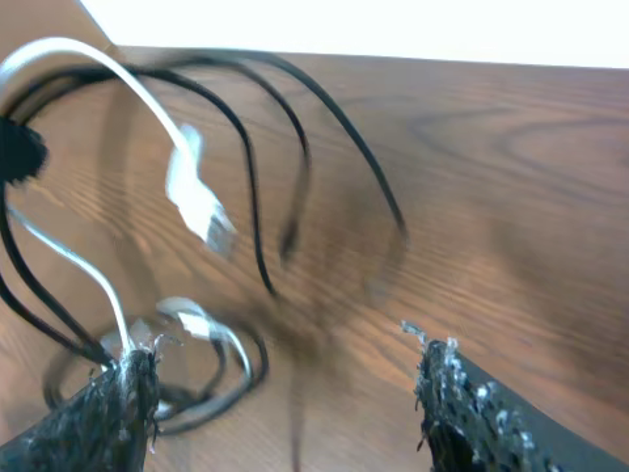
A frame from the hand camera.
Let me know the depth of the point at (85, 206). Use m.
Close to 0.576 m.
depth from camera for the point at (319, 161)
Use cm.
About 47.5 cm from the camera.
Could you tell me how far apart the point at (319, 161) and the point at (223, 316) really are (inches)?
I get 7.8 in.
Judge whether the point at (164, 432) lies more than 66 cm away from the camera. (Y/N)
N
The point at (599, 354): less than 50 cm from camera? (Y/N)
Y
